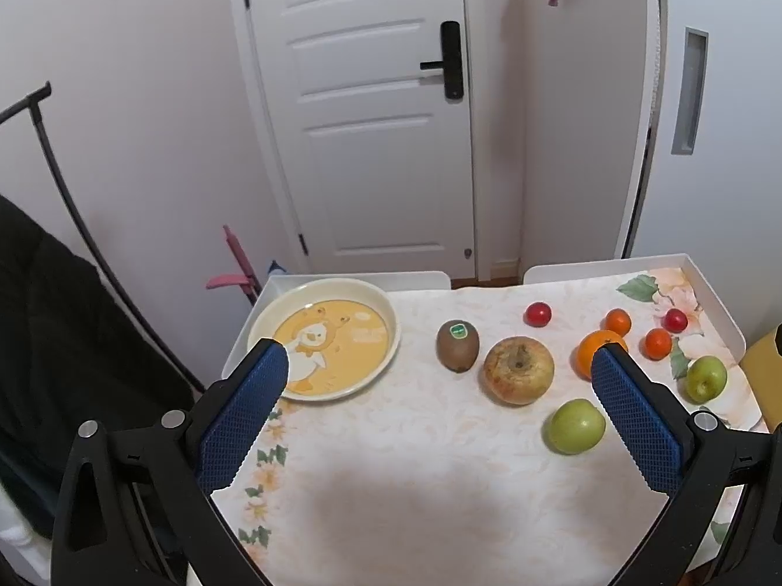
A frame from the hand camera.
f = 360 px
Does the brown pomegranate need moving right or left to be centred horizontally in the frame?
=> left
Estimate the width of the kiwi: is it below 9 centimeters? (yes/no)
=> yes
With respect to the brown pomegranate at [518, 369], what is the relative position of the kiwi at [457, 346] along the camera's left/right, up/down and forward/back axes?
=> left 5.7 centimeters, up 0.8 centimeters and forward 5.8 centimeters
